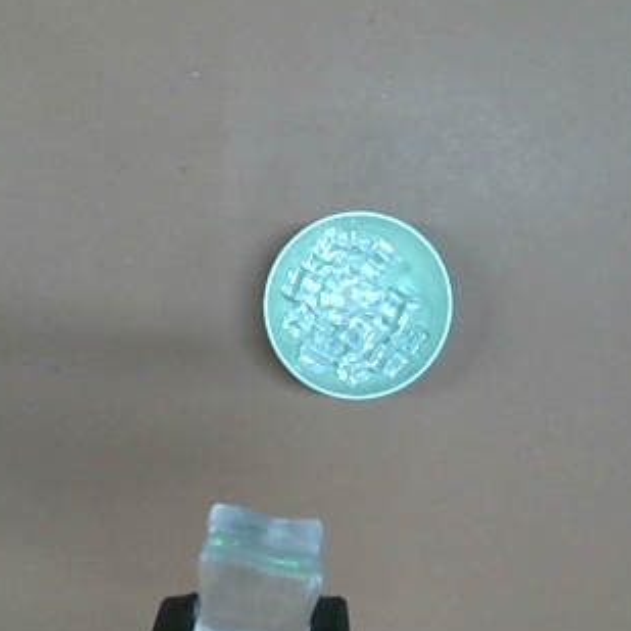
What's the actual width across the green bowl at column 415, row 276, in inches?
approximately 5 inches

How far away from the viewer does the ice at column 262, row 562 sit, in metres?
approximately 0.16 metres

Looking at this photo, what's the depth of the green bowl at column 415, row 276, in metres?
approximately 0.59 metres

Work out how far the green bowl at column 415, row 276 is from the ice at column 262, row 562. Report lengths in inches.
approximately 18 inches

